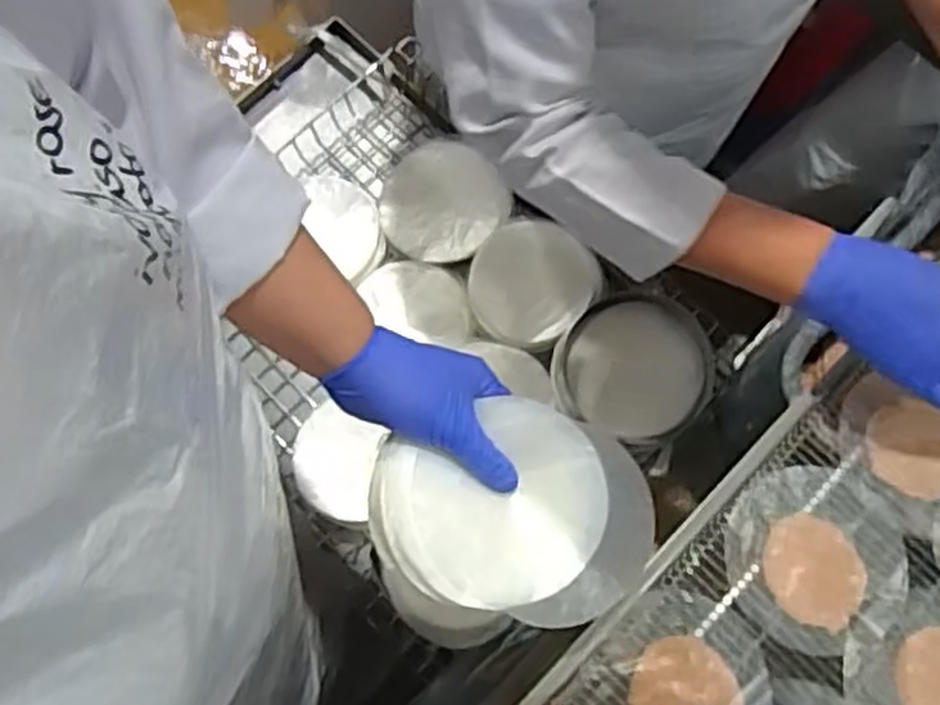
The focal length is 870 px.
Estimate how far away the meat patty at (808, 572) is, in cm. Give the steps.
Opposite edges: (809, 513), (810, 628)
Real span ≈ 7.9 cm
Span in pixels = √((810 − 809)² + (628 − 513)²) = 115 px
Distance from the camera = focal length × real span / span in pixels = 870 × 7.9 / 115 = 59.8 cm
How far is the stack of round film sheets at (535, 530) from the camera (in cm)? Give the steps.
Opposite edges: (369, 512), (654, 512)
Real span ≈ 17.1 cm
Span in pixels = 654 − 369 = 285 px
Distance from the camera = focal length × real span / span in pixels = 870 × 17.1 / 285 = 52.2 cm
